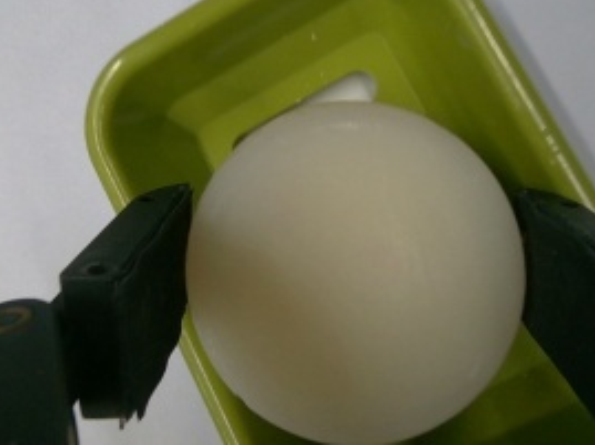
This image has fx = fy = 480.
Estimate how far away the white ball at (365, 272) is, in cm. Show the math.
Real size ≈ 5.4 cm
Endpoints: (189, 272), (523, 272)
Apparent size = 523 - 189 = 334 px
Depth = focal length * real size / apparent size = 480 * 5.4 / 334 = 7.8 cm
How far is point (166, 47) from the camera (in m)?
0.108
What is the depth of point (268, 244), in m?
0.074
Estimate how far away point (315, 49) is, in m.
0.127
